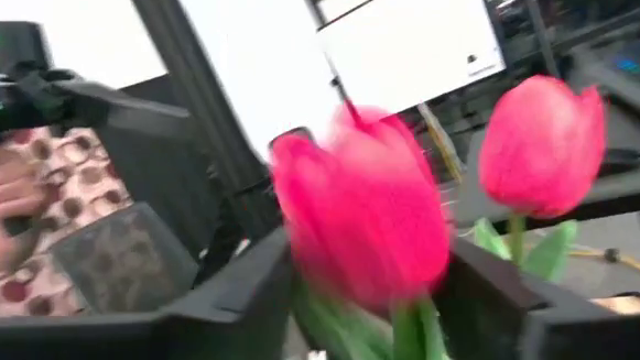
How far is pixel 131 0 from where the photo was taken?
325 mm

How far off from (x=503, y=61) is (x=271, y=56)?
1.931 meters

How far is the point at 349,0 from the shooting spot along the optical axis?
309.0 cm

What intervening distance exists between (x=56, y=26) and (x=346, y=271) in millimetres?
3532

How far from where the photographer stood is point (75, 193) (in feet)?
6.094

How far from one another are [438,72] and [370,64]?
1.888 ft

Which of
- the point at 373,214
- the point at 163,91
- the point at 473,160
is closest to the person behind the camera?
the point at 373,214

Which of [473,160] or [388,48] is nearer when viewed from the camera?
[473,160]

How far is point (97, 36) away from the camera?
2.628 meters

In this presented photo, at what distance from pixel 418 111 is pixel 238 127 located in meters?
2.895

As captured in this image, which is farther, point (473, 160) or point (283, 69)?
point (283, 69)

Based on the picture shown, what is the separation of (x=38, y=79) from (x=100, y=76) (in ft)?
8.965

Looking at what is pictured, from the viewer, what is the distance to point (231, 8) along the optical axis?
3066 mm

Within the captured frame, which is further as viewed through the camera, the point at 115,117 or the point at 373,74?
the point at 373,74

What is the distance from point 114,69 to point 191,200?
1273 millimetres

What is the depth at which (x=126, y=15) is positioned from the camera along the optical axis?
2500 mm

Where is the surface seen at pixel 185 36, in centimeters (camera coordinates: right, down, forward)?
(-12.1, -12.9, 32.5)

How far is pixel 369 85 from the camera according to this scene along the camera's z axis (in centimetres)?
310.9

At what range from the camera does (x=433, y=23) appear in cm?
274.9

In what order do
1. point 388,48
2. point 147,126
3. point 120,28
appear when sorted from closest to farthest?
point 147,126, point 120,28, point 388,48

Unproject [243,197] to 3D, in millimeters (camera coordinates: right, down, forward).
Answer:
(-74, 17, 355)

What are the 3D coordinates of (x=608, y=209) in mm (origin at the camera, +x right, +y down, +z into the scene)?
(421, 43, 500)

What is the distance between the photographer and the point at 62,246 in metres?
1.658
